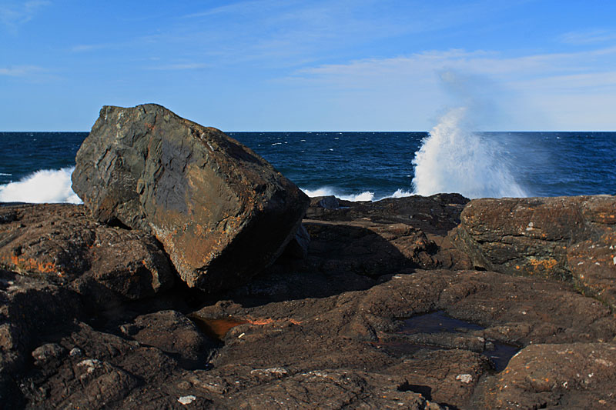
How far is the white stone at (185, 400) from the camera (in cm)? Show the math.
Edges: (177, 401), (196, 398)
Actual span: about 12.6 cm
Span in pixels = sqrt((196 - 177)^2 + (401 - 398)^2) = 19 px
Focal length: about 490 px
Distance from the camera = focal length * actual span / span in pixels = 490 * 12.6 / 19 = 324.9 cm
